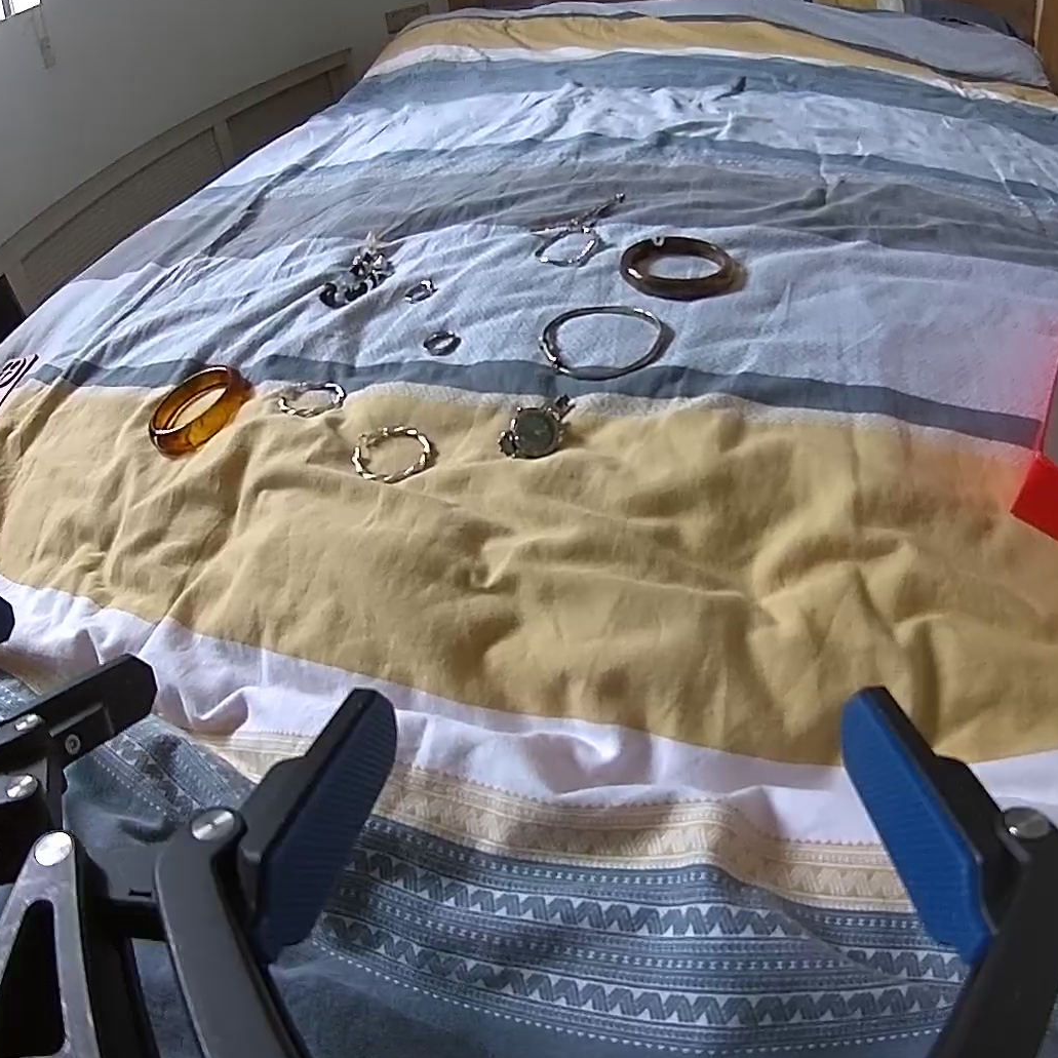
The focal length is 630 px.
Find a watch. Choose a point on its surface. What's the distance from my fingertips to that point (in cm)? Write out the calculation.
Where the fingertips would meet: at (623, 693), depth ≈ 12.9 cm
Watch: at (533, 433), depth ≈ 29.0 cm
Ahead = object depth - fingertip depth = 29.0 - 12.9 = 16.1 cm
Right of the fingertips ≈ -4.1 cm
Down from the fingertips ≈ -7.7 cm
Distance = sqrt(ahead^2 + right^2 + down^2) = sqrt(16.1^2 + (-4.1)^2 + (-7.7)^2) = 18.3 cm
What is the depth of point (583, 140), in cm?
59.8
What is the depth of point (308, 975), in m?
0.13
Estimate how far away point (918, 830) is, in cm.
7.9
